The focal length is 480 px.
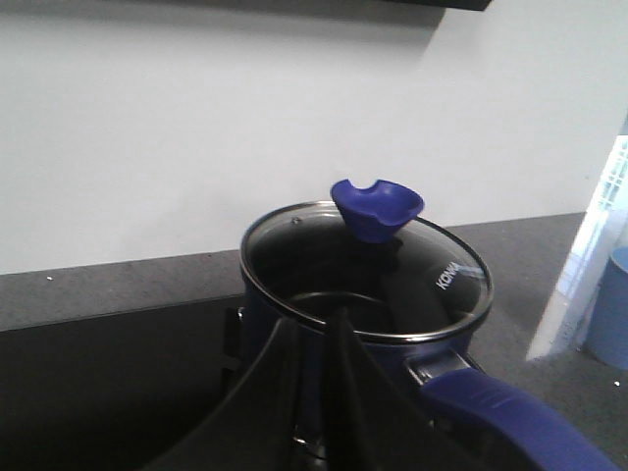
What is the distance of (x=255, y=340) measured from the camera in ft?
1.020

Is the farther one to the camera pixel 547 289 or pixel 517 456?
pixel 547 289

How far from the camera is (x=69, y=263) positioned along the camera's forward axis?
525 mm

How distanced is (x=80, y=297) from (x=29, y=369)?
95mm

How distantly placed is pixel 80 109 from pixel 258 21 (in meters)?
0.192

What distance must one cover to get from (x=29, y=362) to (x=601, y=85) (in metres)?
0.778

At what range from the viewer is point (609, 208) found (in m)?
0.818

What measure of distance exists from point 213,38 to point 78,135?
6.32 inches

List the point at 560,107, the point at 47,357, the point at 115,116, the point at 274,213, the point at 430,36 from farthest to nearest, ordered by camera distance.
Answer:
the point at 560,107, the point at 430,36, the point at 115,116, the point at 47,357, the point at 274,213

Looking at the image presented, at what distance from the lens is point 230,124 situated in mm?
524

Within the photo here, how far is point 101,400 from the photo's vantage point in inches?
15.02

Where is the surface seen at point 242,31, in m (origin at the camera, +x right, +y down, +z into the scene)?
(-0.072, -0.185, 0.489)

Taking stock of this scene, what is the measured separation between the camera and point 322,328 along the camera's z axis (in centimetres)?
25.7

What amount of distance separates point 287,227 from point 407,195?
0.298 feet

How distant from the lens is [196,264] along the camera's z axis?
0.557 meters

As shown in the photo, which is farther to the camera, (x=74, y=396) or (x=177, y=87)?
(x=177, y=87)

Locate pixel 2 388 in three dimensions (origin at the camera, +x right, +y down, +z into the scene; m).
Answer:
(-0.244, 0.134, 0.381)

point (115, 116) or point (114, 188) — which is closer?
point (115, 116)

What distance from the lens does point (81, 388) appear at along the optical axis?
0.390 meters

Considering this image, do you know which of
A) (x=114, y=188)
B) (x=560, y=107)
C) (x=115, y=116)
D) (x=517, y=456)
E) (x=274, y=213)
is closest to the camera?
(x=517, y=456)

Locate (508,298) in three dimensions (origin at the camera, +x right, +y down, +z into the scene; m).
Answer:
(0.224, 0.096, 0.562)

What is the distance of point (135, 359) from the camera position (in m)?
0.422

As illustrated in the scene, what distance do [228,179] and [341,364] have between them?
48.6cm
